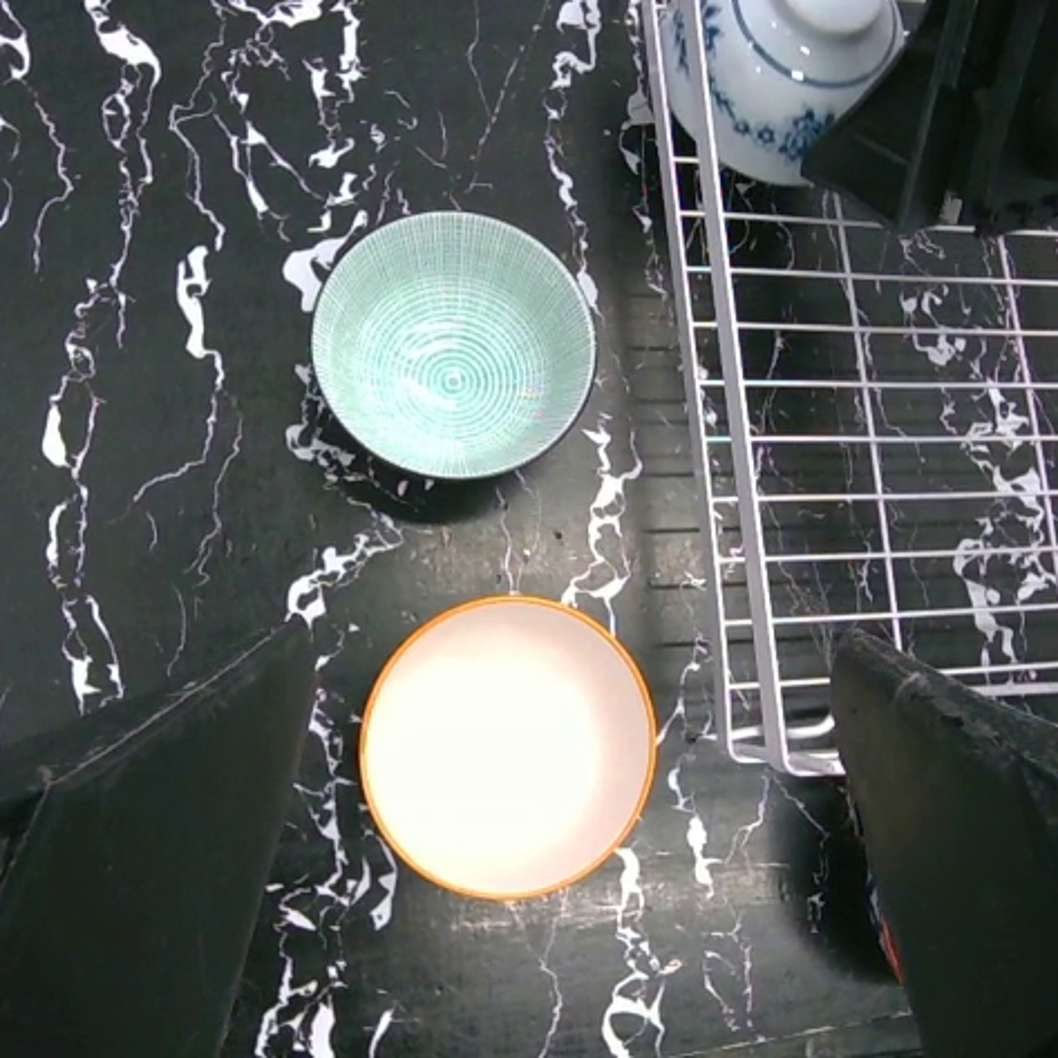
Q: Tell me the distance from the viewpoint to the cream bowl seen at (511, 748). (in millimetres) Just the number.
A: 359
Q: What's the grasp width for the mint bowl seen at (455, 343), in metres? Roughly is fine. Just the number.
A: 0.11
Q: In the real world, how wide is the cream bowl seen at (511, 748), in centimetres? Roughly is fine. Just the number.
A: 11
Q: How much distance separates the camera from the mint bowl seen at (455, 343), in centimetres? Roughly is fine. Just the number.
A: 39
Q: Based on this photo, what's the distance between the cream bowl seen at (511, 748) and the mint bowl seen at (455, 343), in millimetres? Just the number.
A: 176
